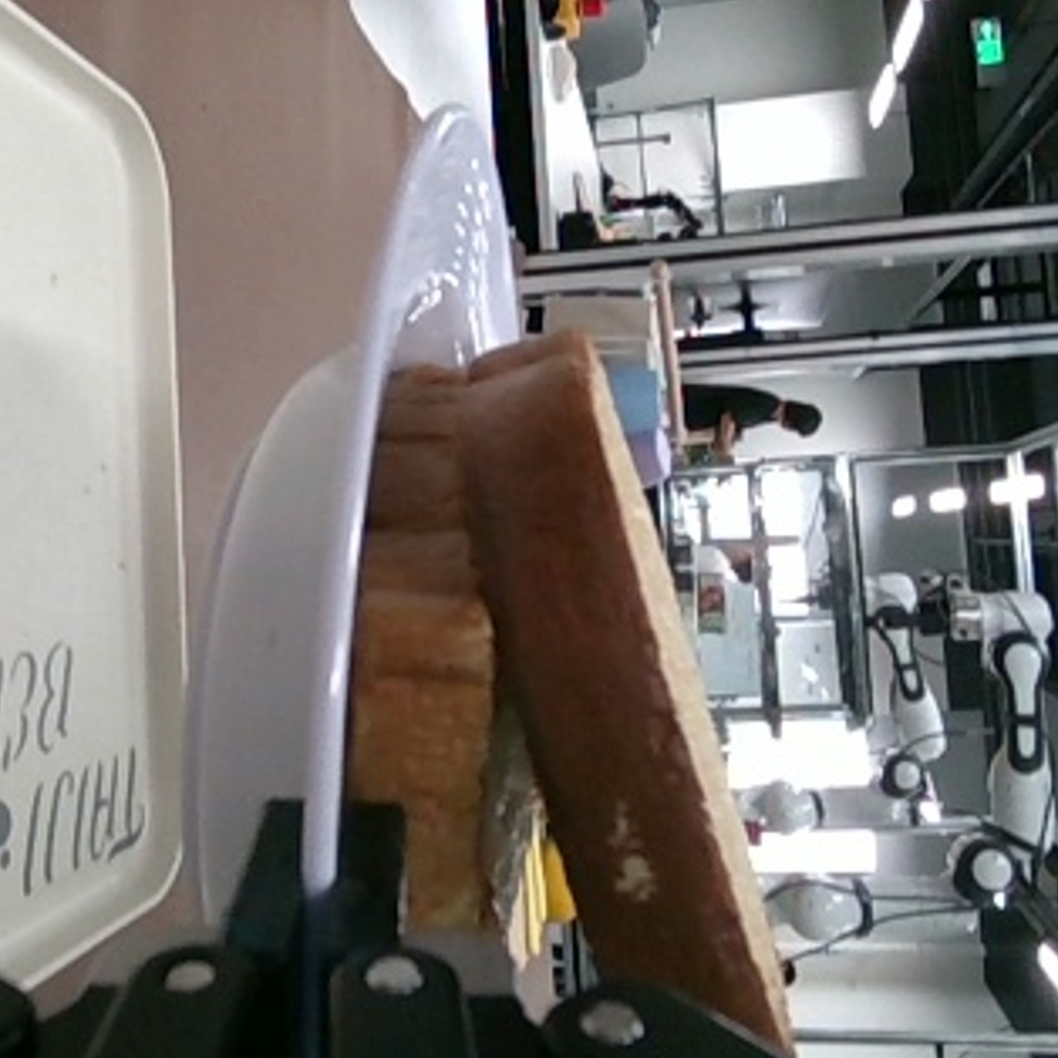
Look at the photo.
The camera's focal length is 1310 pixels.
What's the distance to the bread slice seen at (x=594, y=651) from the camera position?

17.7cm

